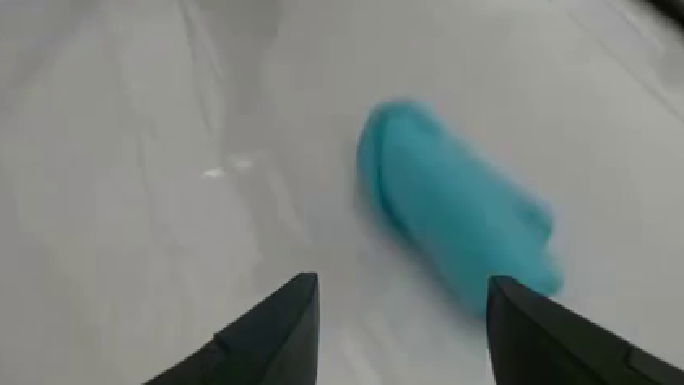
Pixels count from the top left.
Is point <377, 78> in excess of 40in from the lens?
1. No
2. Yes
1
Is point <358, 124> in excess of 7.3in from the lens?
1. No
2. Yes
2
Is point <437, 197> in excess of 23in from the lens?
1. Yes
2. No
2
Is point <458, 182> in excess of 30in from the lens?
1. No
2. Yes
1
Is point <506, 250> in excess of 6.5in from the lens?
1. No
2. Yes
2
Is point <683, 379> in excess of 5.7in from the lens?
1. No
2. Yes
1
